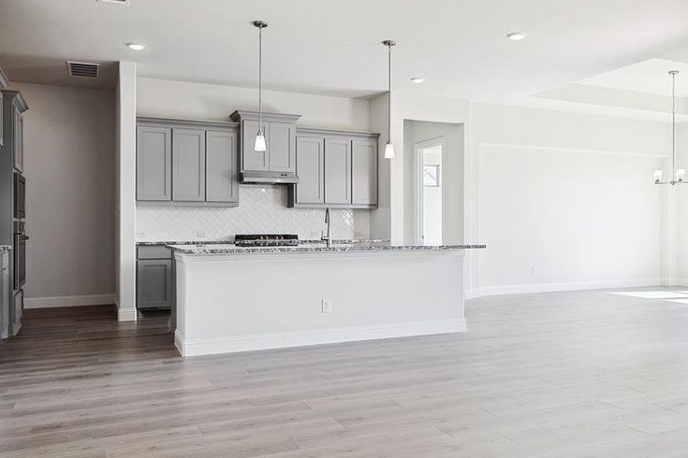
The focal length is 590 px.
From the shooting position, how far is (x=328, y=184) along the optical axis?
785 centimetres

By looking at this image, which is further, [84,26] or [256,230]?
[256,230]

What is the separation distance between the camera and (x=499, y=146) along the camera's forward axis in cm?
886

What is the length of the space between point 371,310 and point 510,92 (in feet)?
13.4

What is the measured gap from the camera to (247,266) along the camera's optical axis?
4.92 metres

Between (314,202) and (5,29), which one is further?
(314,202)

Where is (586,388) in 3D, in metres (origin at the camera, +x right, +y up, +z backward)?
(1.56, -1.03, -3.77)

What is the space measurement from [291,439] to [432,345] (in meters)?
2.48

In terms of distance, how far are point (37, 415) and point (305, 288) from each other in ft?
7.78

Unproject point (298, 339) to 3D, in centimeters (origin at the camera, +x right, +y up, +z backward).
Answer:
(-40, -96, -510)

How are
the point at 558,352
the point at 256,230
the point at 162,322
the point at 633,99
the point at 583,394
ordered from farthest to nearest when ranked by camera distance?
the point at 633,99 > the point at 256,230 > the point at 162,322 > the point at 558,352 > the point at 583,394

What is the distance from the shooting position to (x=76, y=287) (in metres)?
7.74

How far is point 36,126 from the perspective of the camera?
7.58 m

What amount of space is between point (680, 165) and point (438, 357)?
7.83 meters

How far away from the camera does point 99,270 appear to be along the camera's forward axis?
784 centimetres

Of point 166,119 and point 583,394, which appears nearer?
point 583,394

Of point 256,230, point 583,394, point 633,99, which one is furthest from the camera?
point 633,99

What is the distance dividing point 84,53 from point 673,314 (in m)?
7.14

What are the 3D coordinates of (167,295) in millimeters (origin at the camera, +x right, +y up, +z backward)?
(-2062, -780, -6876)

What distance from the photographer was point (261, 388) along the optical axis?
3.80 meters

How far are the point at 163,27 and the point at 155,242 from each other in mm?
2695

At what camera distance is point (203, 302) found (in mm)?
4784

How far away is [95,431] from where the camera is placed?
301 cm
